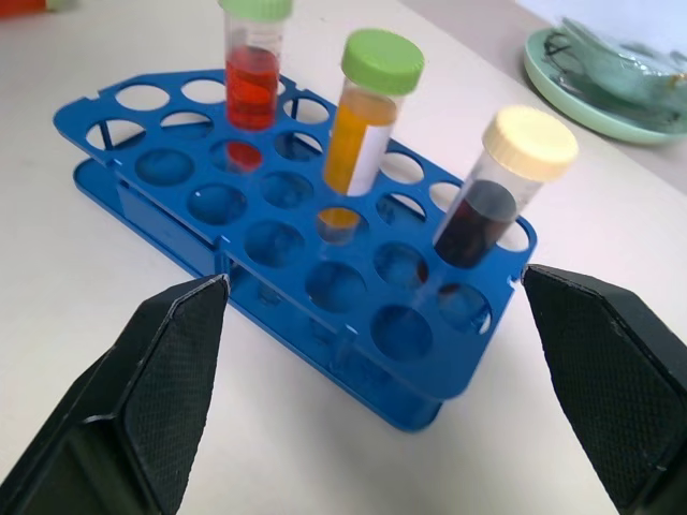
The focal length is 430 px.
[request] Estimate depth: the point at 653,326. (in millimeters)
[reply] Roughly 67 millimeters.
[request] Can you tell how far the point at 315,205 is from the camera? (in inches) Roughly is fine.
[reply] Roughly 9 inches.
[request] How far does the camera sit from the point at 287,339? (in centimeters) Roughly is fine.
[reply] Roughly 21 centimeters.
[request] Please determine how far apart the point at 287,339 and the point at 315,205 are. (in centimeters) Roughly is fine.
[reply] Roughly 7 centimeters.
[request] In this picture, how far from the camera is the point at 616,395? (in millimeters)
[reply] Roughly 69 millimeters.
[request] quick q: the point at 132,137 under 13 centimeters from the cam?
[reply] No.
